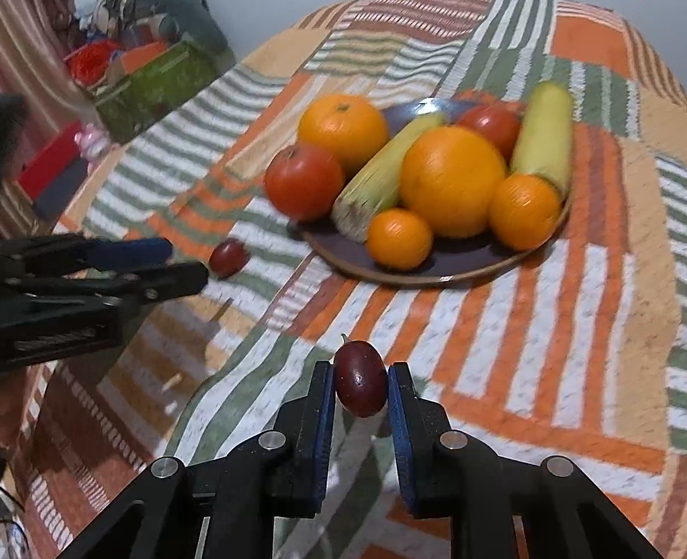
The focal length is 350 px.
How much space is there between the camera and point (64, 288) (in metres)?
0.11

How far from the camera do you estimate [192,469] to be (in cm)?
6.9

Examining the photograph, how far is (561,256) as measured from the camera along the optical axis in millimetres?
160

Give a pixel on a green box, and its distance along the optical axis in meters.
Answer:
(153,84), 1.109 meters

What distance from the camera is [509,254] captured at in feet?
0.55

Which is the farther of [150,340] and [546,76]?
[546,76]

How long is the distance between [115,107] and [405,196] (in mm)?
1598

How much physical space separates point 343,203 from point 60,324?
158mm

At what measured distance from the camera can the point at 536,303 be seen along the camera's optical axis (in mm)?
152

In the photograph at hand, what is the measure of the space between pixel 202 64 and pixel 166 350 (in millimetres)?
1590

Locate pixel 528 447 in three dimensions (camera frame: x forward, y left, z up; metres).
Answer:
(0.115, -0.074, -0.068)

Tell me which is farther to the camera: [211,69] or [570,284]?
[211,69]

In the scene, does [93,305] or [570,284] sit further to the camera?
[570,284]

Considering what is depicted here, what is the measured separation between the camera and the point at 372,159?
212 mm

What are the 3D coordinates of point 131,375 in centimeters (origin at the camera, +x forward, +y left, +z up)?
(18.4, 13.3, -5.8)

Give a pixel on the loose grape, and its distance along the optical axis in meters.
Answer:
(227, 257), 0.214 meters

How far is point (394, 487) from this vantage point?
12.1 centimetres

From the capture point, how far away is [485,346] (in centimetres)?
14.9

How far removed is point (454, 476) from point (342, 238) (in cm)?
16.7
